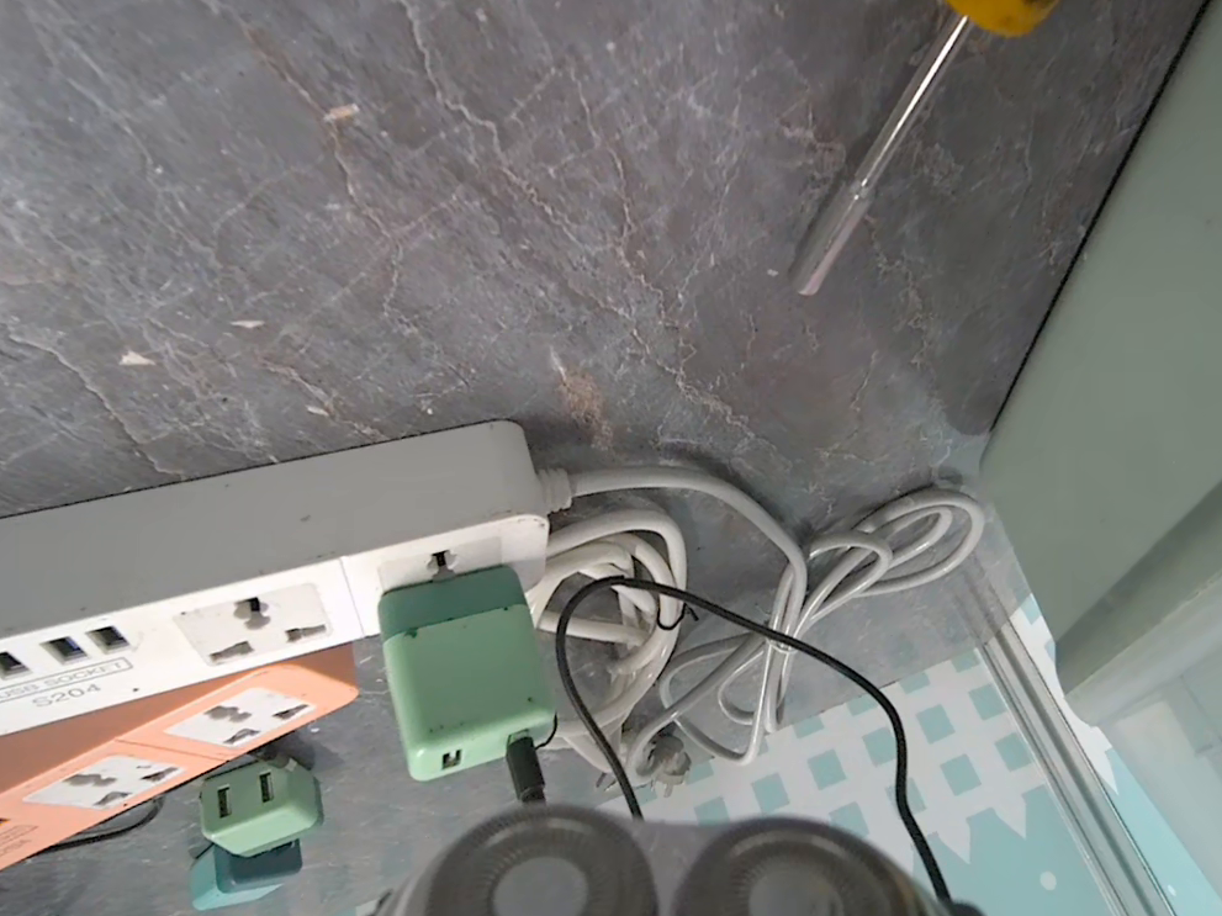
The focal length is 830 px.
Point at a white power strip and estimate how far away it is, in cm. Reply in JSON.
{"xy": [47, 615], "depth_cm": 19.3}
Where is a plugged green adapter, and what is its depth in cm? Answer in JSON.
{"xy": [458, 630], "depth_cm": 23.2}
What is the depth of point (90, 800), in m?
0.275
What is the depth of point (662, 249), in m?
0.209
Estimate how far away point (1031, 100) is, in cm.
21.4
